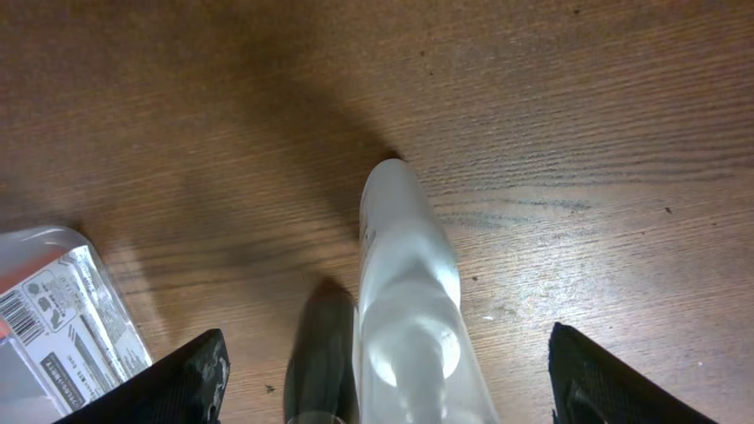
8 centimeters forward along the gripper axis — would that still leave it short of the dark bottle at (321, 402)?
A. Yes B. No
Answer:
B. No
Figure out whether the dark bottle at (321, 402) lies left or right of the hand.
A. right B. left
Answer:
B. left
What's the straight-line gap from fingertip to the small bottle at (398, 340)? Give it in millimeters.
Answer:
7 millimeters
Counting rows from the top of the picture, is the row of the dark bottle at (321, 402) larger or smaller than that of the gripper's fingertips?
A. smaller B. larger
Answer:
B. larger
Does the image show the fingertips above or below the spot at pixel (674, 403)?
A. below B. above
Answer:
B. above
